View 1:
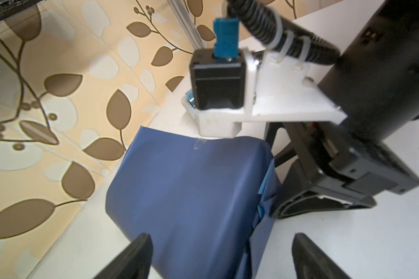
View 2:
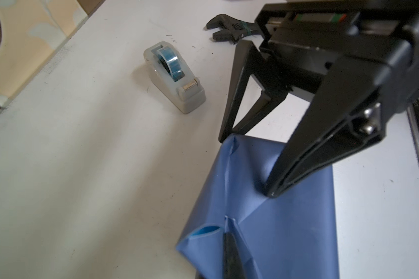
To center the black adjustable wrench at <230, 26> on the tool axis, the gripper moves 0.022 metres to the right and 0.149 metres up.
